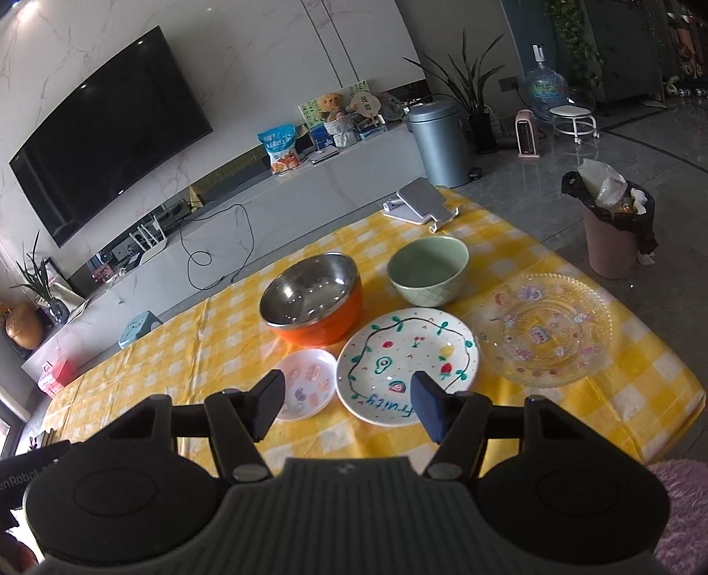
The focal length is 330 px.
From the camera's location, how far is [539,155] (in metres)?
1.449

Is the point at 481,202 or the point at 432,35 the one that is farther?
the point at 432,35

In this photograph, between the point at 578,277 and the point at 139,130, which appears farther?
the point at 139,130

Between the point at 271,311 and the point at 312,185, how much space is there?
127.7 cm

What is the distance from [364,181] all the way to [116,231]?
1.472m

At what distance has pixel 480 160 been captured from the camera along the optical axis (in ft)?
5.250

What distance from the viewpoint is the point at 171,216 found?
1.627 metres

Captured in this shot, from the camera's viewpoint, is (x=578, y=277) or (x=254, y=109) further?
(x=254, y=109)

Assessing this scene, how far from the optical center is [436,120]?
4.212 feet

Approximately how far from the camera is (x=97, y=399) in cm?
52.6

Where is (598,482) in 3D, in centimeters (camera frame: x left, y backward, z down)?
(-4.9, -4.3, 3.6)

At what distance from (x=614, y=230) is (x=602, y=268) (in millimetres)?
157

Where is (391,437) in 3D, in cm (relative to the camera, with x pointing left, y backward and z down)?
(-3.9, -28.1, 12.7)

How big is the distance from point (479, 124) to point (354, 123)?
699mm

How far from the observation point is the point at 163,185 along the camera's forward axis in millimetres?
1552

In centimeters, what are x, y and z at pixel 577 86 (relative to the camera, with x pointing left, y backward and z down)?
(-161.5, -155.4, -149.6)

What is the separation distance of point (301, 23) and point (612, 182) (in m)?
1.597

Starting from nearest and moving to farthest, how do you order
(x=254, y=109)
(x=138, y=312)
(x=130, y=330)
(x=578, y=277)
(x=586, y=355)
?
(x=586, y=355) → (x=578, y=277) → (x=130, y=330) → (x=254, y=109) → (x=138, y=312)

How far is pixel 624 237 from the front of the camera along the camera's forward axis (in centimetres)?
61.7

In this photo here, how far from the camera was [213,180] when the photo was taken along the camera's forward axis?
1.659 metres

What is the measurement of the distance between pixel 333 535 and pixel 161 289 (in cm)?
185.4

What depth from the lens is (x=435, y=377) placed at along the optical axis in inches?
12.00

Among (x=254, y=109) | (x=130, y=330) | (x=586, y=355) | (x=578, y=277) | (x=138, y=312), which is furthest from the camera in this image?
(x=138, y=312)
